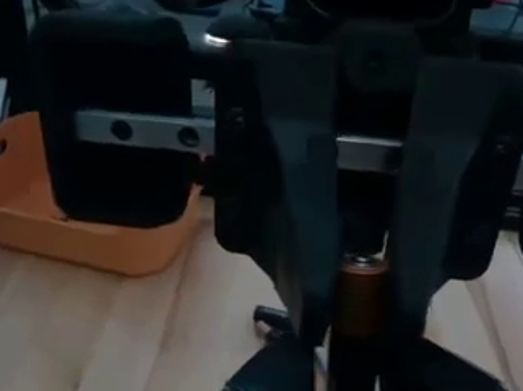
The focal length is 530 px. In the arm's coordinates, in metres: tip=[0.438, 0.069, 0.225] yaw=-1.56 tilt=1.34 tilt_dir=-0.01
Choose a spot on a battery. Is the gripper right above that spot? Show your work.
Battery: at (351, 338)
Going straight down, the gripper lands at: (343, 340)
Gap right in the image: about 0.000 m
Gap up in the image: about -0.008 m
Image right, in the arm's axes = (cos(yaw), sin(yaw)) = (cos(-1.56), sin(-1.56)) = (0.011, -1.000)
Image up, in the arm's axes = (-sin(yaw), cos(yaw)) = (1.000, 0.011)
Move = gap right * image right + gap up * image up = 0.000 * (0.011, -1.000) + (-0.008) * (1.000, 0.011) = (-0.008, 0.000) m
New position = tip + move = (0.438, 0.069) + (-0.008, 0.000) = (0.430, 0.069) m
Length of the move = sqrt((-0.008)^2 + 0.000^2) = 0.008 m
Lined up (within 0.02 m)? 0.008 < 0.02, so yes
